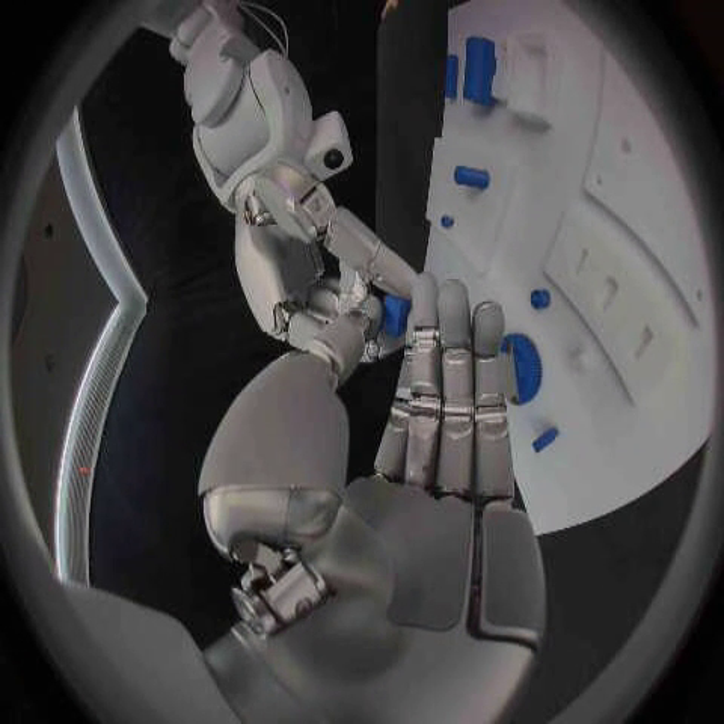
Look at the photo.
the blue gear at pixel (521, 361) observed depth (cm) = 17
depth reading for the spot at pixel (211, 282) (cm) = 120
estimated depth of the spot at pixel (192, 288) (cm) = 122
depth separation the spot at pixel (528, 429) to the spot at pixel (225, 343) (cm) = 73
true distance the spot at pixel (465, 240) to the blue gear at pixel (521, 361) (cm) = 14
farther object (the spot at pixel (193, 276) | the spot at pixel (472, 216)) = spot at pixel (193, 276)
the spot at pixel (465, 240) depth value (cm) = 22
